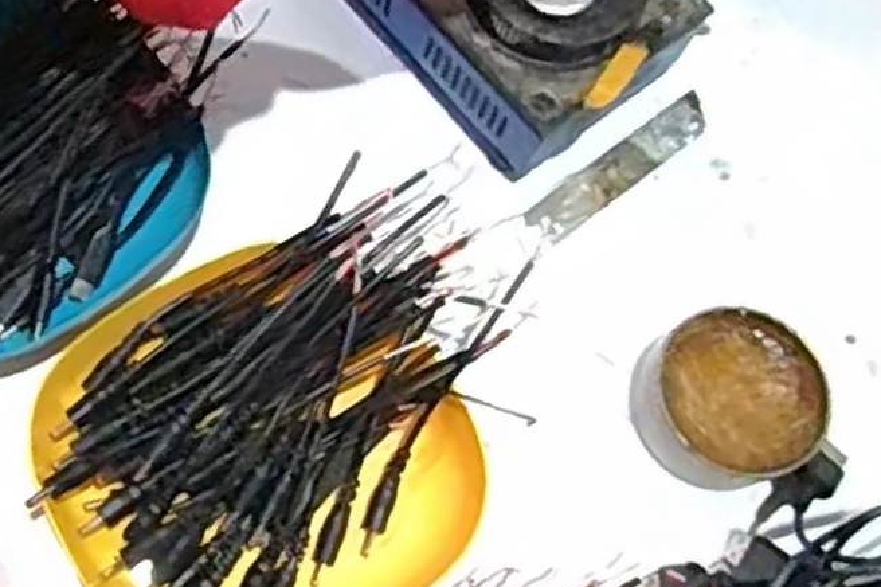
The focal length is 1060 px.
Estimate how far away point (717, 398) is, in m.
0.39
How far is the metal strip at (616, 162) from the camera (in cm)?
44.0
